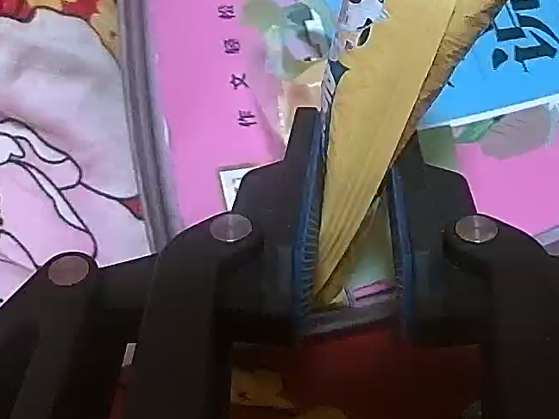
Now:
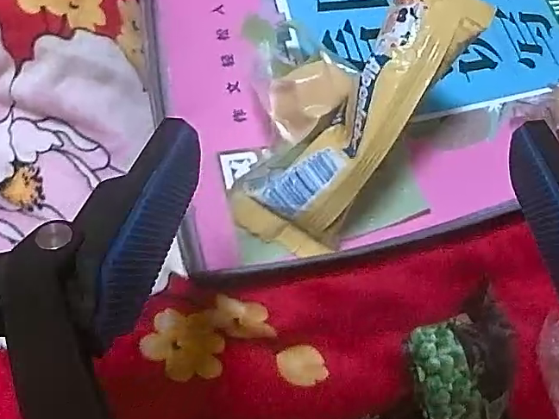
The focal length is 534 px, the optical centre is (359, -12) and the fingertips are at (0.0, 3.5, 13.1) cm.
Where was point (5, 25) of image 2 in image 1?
out of view
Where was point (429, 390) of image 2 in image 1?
out of view
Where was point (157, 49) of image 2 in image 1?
[142, 32]
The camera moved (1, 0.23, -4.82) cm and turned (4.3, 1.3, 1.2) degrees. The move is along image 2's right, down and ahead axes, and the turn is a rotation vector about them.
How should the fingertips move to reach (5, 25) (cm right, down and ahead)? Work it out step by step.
Match in image 1: out of view, so can't triangulate
Depth by eye: about 17.0 cm
Right of the camera: about -13.4 cm
Down from the camera: about 1.4 cm
Offset = (right, down, depth) - fingertips = (-13.4, 1.4, 17.0) - (0.0, 3.5, 13.1) = (-13.4, -2.1, 3.9) cm
If I closed now, would that point be between the fingertips? no
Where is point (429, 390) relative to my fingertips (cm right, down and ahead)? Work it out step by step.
Match in image 1: out of view, so can't triangulate
Depth by eye: about 13.0 cm
Right of the camera: about 2.2 cm
Down from the camera: about 12.5 cm
Offset = (right, down, depth) - fingertips = (2.2, 12.5, 13.0) - (0.0, 3.5, 13.1) = (2.2, 9.0, -0.1) cm
If I closed now, would that point be between the fingertips? no
